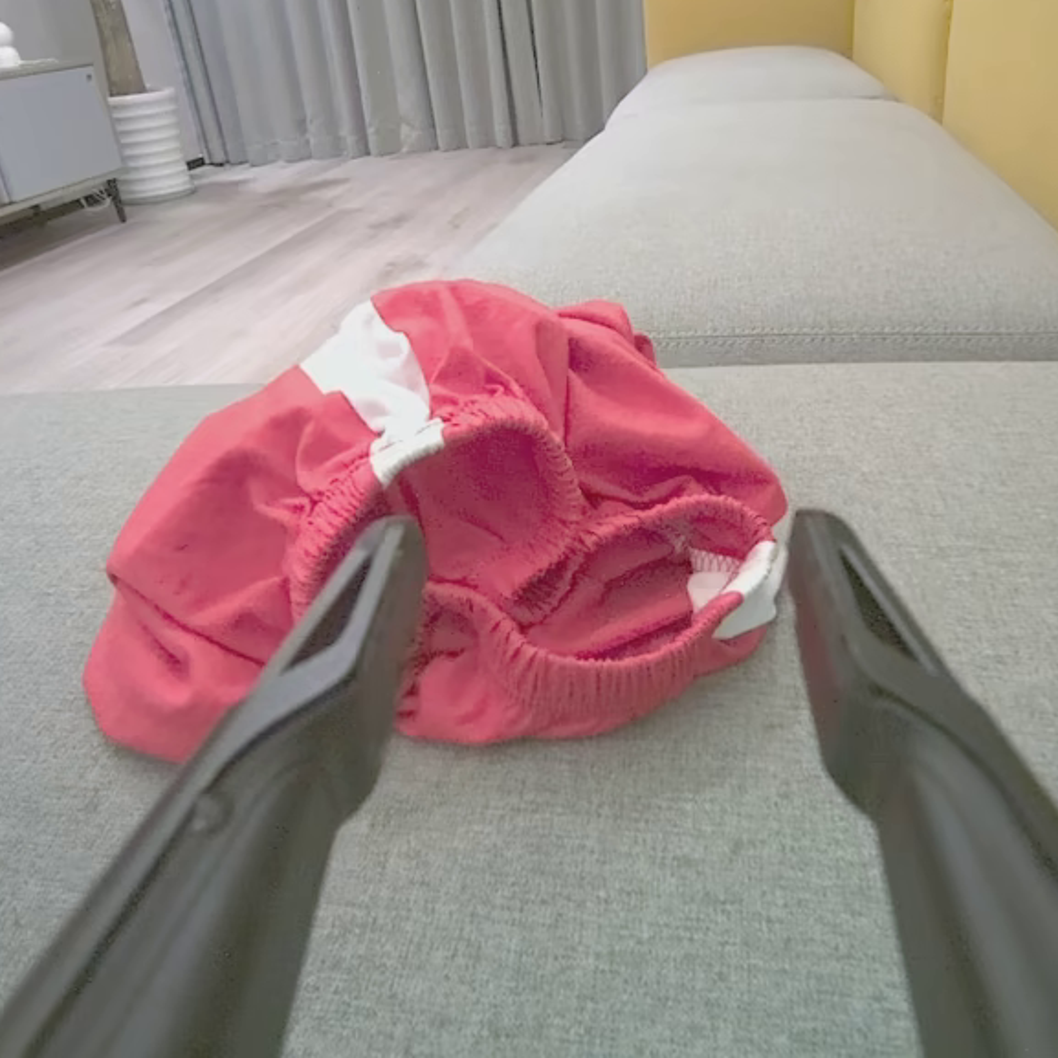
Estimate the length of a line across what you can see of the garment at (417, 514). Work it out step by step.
True size ~ 18.8 cm
Edges: (122, 530), (783, 495)
Apparent size = sqrt((783 - 122)**2 + (530 - 495)**2) = 662 px
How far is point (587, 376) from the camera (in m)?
0.279
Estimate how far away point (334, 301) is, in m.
1.980
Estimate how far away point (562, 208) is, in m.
0.891
